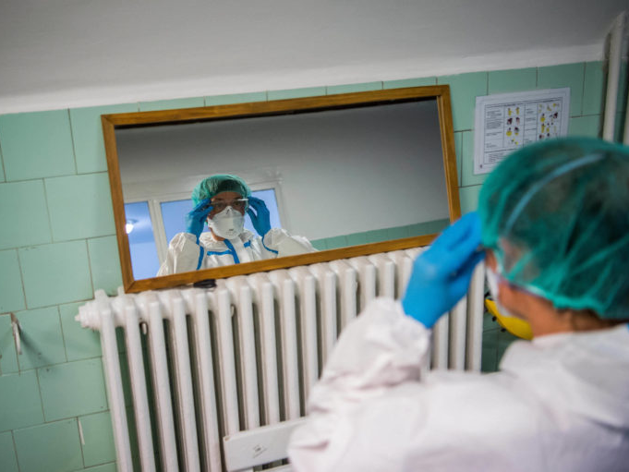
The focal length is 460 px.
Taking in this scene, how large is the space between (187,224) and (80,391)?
601 mm

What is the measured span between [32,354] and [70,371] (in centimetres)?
11

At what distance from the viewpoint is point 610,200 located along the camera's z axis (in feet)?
1.90

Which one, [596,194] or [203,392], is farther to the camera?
[203,392]

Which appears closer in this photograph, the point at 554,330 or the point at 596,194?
the point at 596,194

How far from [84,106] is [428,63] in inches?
39.9

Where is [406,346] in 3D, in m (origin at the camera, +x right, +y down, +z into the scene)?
(0.14, 0.17, 0.71)

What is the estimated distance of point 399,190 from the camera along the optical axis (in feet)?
4.84

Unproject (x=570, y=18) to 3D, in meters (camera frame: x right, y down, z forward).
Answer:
(0.82, -0.70, 1.45)

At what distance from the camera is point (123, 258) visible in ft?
4.08

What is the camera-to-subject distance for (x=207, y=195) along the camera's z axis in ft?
4.31

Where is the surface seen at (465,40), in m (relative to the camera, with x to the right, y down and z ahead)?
(0.47, -0.61, 1.42)

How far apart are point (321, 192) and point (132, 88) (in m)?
0.60

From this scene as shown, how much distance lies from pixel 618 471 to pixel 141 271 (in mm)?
1126

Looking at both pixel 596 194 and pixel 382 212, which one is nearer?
pixel 596 194

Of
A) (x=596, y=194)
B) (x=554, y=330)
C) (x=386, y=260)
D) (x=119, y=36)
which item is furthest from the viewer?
(x=386, y=260)

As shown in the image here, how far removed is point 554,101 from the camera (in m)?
1.57

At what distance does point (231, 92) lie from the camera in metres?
1.33

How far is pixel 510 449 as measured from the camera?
1.95 ft

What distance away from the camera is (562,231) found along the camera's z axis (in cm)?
61

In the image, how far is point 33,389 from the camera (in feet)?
4.43

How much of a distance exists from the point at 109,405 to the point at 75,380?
0.40 ft

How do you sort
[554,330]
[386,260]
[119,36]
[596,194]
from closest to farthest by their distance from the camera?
[596,194] < [554,330] < [119,36] < [386,260]
